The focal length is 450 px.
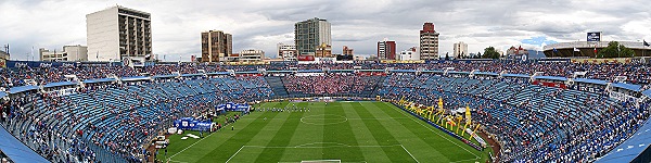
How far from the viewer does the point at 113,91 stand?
171 ft

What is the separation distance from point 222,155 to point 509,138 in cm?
2430

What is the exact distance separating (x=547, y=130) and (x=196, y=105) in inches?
1695

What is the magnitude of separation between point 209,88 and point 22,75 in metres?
31.7

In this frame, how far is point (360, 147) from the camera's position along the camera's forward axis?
127ft

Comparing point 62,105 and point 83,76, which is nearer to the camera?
point 62,105

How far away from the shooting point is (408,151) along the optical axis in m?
36.7

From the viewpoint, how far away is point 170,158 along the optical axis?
3516 cm

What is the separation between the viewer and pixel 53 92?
141ft

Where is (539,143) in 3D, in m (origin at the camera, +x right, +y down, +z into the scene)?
(16.04, 4.67, 33.81)

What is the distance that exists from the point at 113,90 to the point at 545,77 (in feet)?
169

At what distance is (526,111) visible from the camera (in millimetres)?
45000

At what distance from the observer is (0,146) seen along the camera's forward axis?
19.1 meters

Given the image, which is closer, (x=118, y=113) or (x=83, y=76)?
(x=118, y=113)

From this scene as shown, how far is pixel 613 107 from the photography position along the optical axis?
3531cm

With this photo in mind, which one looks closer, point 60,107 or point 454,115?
point 60,107

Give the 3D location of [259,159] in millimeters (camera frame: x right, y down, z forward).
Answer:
(-5013, 5924, 34500)

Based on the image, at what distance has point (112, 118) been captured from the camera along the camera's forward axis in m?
42.4

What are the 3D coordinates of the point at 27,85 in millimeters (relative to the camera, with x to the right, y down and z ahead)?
(-27791, 354, 42156)

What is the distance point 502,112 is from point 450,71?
106 feet

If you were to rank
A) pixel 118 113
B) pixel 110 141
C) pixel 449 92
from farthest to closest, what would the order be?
pixel 449 92 → pixel 118 113 → pixel 110 141

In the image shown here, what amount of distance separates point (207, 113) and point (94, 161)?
27.4m

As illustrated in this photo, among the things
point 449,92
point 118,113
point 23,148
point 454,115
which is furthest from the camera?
point 449,92
